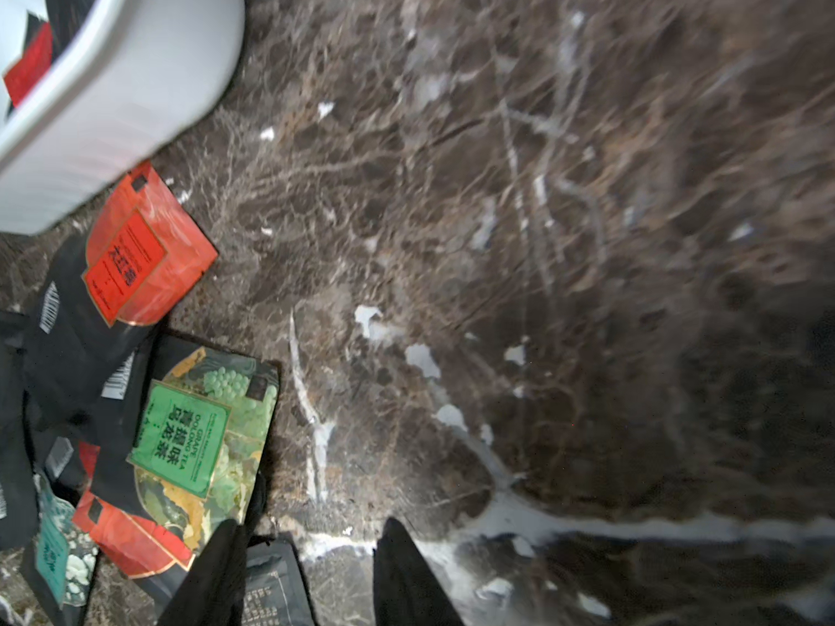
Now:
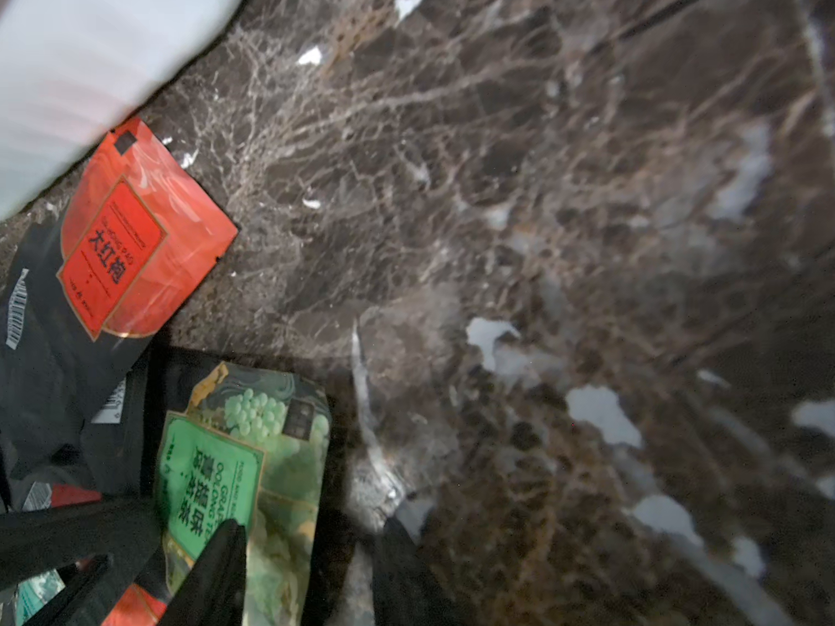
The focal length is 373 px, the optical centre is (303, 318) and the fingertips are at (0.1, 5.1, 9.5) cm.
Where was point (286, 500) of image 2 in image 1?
[244, 438]
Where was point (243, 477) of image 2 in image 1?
[215, 423]
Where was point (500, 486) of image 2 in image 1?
[371, 408]
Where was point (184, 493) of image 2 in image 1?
[159, 438]
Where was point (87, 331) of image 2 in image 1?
[104, 320]
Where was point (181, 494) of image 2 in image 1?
[155, 439]
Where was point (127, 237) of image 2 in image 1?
[138, 253]
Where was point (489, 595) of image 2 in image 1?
[365, 477]
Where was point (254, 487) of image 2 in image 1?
[223, 429]
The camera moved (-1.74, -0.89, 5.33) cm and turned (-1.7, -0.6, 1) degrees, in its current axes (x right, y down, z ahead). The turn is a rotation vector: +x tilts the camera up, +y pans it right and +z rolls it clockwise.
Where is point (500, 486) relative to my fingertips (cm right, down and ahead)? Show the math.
Match in image 1: (371, 408)
Lens distortion: small
Without the rotation = (371, 408) rotated by (1.7, 0.6, -1) degrees = (376, 395)
Shift in x = 376 - 500 = -124 px
Pixels from centre = 376 - 303 = 73 px
Depth = (focal length * move right - pixels from centre * move ahead) / shift = (373 * (-1.74) - 73 * 5.33) / (-124) = (-649.02 - 389.09) / (-124) = -1038.11 / (-124) = 8.4 cm
Right of the camera ≈ 4.4 cm
Down from the camera ≈ 3.5 cm
From the fingertips = (right, down, depth) - fingertips = (4.4, 3.5, 8.4) - (0.1, 5.1, 9.5) = (4.3, -1.6, -1.1) cm
Would the fingertips close on that exact spot? no
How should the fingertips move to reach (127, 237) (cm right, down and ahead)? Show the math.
Match in image 1: (138, 253)
Lens distortion: small, but non-square pixels can throw off triangulation
Estimated depth ≈ 13.8 cm
Right of the camera ≈ -6.5 cm
Down from the camera ≈ -2.8 cm
From the fingertips = (right, down, depth) - fingertips = (-6.5, -2.8, 13.8) - (0.1, 5.1, 9.5) = (-6.6, -7.9, 4.3) cm
Would the fingertips close on that exact spot? no
